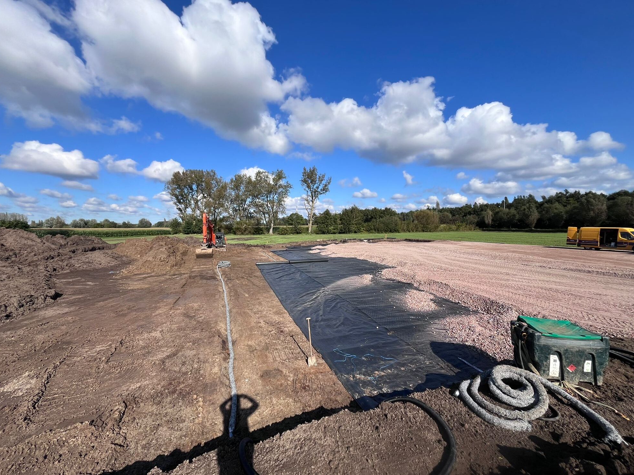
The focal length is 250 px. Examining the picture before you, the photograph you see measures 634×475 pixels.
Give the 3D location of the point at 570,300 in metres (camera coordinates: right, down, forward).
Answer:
(6.57, 1.66, 6.57)

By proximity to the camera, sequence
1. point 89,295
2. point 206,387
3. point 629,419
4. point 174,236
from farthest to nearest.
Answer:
point 174,236 > point 89,295 > point 206,387 > point 629,419

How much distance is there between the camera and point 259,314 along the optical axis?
642cm

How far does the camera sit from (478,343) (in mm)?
4465

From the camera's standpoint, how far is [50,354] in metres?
4.30

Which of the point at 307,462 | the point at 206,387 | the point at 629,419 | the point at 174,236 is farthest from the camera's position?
the point at 174,236

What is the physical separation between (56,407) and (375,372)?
13.6 feet

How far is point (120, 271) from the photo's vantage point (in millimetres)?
11989

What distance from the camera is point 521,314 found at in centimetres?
560

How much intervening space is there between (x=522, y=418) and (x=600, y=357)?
1.23 metres

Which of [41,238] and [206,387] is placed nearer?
[206,387]

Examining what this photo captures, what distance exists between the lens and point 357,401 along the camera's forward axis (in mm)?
3148

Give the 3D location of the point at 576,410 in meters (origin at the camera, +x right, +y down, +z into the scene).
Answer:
(2.54, 1.70, 2.47)

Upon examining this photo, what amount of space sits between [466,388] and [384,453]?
1.25 m

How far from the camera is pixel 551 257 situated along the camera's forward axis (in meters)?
14.5

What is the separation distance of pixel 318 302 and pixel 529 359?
4.90 metres

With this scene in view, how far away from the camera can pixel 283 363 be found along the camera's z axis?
13.4 ft

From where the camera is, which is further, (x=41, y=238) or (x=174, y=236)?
(x=174, y=236)

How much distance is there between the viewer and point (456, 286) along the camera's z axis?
27.1 ft

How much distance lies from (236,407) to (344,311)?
12.1 feet

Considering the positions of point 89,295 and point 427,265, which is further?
point 427,265

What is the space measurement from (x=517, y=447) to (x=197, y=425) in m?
3.17

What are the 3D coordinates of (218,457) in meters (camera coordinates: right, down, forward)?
(-0.84, 1.87, 2.12)
